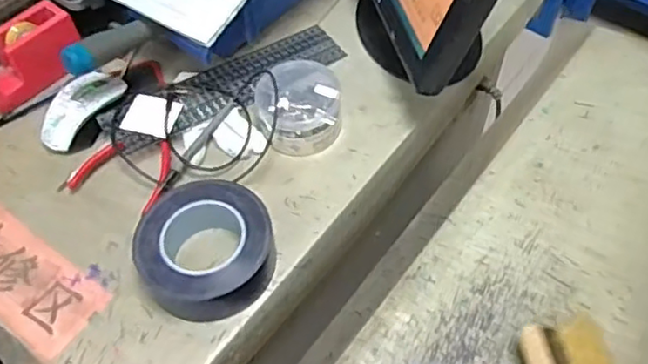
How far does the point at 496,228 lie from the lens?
2.251ft

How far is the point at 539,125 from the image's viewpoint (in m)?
0.77

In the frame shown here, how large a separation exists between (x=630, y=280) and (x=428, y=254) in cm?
20.6

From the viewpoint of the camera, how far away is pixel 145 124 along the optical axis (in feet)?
2.44

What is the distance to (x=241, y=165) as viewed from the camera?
0.73 metres

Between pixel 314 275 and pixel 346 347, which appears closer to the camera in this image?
pixel 346 347

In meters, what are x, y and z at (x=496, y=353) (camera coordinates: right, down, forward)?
(0.165, 0.164, 0.614)

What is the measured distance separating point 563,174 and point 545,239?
9.4 centimetres

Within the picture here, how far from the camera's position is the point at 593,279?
2.136 ft

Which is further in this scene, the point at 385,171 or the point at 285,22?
the point at 285,22

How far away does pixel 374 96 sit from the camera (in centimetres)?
79.5

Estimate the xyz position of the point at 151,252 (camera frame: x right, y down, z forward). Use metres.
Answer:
(-0.164, 0.066, 0.617)

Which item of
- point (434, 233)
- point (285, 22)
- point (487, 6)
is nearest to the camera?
point (487, 6)

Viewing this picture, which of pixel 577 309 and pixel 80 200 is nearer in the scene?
pixel 577 309

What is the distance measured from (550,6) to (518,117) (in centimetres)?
123.6

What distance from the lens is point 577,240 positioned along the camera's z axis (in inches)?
26.65

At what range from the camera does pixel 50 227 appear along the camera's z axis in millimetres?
705

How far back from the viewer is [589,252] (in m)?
0.67

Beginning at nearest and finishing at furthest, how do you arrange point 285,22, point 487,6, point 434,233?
point 487,6 → point 434,233 → point 285,22

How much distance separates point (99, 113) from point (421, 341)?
0.44 meters

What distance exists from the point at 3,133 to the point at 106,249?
8.63 inches

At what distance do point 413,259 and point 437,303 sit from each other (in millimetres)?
59

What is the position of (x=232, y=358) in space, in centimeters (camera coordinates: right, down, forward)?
(-8.7, 16.8, 62.6)
